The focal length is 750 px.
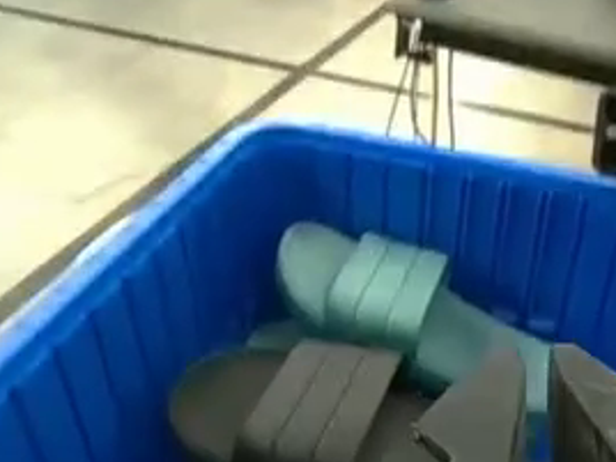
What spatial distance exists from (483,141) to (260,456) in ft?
7.219

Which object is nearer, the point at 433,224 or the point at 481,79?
the point at 433,224

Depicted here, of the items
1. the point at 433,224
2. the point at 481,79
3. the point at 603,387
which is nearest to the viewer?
the point at 603,387

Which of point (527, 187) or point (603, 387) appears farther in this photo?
point (527, 187)

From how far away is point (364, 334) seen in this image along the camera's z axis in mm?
555

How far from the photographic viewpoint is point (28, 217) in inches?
90.22

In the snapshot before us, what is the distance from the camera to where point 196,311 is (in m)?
0.557

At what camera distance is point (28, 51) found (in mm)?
3244

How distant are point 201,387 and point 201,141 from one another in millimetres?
2118

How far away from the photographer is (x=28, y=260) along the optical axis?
83.46 inches

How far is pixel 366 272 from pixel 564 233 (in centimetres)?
15.9

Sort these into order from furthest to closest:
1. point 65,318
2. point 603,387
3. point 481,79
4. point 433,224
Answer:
1. point 481,79
2. point 433,224
3. point 65,318
4. point 603,387

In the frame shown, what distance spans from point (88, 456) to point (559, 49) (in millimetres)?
736

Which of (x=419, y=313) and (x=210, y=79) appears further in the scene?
(x=210, y=79)

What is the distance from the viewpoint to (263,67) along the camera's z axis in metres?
3.101

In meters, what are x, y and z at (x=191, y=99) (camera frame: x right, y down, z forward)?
(-0.401, -0.476, 2.872)

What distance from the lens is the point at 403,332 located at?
540 mm

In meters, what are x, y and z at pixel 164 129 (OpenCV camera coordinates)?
(-0.463, -0.339, 2.677)

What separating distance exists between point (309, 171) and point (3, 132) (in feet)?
7.582

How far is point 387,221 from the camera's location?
62.5cm

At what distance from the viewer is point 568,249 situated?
22.38 inches

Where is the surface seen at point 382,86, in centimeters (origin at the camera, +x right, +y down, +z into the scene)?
(29.9, -56.2, 291.2)

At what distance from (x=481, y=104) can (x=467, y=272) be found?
2.293 meters
